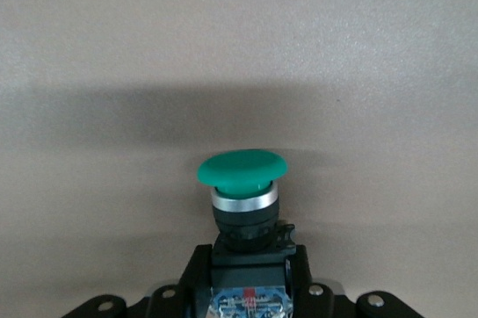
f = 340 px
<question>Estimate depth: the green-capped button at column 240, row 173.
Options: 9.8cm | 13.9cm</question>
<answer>13.9cm</answer>
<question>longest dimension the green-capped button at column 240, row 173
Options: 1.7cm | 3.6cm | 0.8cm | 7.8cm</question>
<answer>3.6cm</answer>
